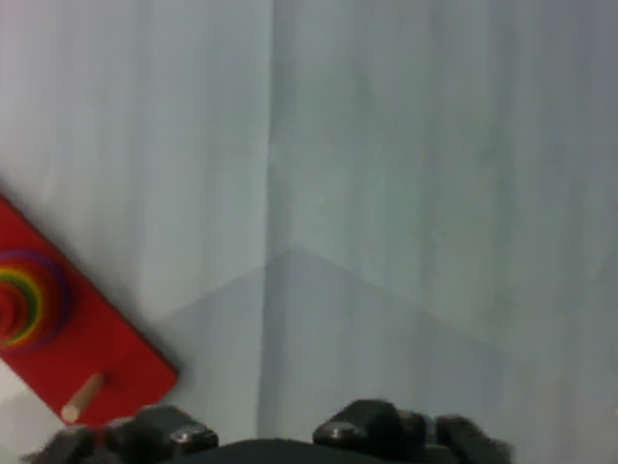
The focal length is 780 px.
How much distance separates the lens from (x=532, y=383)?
437 mm

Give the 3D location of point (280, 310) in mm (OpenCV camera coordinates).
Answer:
(-16, 42, 428)

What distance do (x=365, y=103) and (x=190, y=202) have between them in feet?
0.36

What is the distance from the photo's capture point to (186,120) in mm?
420

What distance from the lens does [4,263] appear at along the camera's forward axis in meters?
0.40

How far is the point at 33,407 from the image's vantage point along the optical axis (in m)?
0.42

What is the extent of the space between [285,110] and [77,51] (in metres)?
0.12

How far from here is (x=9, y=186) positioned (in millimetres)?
417

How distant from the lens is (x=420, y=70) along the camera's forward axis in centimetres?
42.6

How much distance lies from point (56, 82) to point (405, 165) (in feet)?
0.64

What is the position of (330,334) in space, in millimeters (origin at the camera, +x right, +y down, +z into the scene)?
(12, 56, 431)

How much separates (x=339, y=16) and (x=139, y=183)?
14.1 cm

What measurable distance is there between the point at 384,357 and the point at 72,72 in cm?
22.9

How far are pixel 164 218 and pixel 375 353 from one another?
13.7 cm

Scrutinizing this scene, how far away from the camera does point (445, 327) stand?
0.43 meters

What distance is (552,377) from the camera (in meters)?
0.44

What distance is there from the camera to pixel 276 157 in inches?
16.70

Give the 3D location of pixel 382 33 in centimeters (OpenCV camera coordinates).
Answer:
(4.0, -10.8, 42.4)
